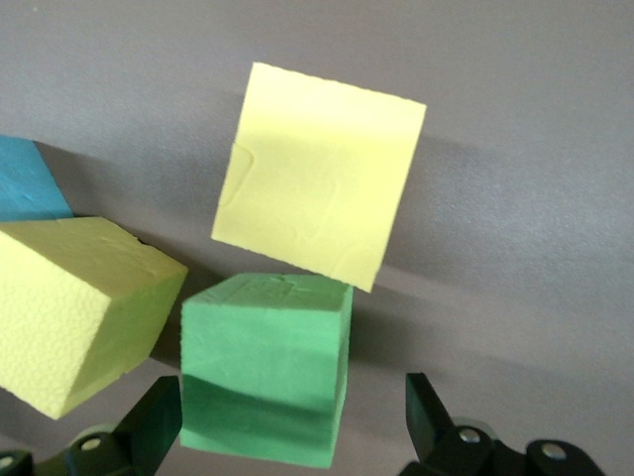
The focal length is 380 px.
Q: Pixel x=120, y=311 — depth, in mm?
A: 155 millimeters
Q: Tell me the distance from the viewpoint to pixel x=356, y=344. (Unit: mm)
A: 194 millimeters
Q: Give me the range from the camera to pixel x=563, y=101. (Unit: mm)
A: 168 millimeters
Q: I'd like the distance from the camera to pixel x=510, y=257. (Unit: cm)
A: 17.8 centimeters
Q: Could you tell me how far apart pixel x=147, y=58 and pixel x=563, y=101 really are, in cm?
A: 20.0 centimeters
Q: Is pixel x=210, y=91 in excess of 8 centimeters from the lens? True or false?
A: true
